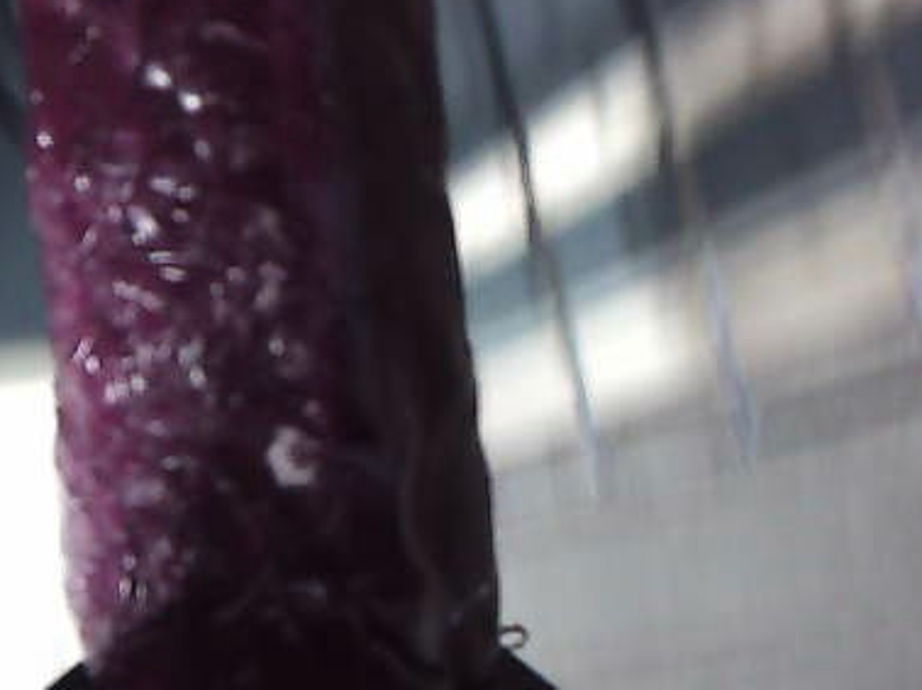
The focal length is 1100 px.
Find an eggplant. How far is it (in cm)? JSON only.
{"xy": [252, 410], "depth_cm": 9.3}
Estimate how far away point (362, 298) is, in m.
0.092
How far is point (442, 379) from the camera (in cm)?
9.8
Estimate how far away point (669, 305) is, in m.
0.232
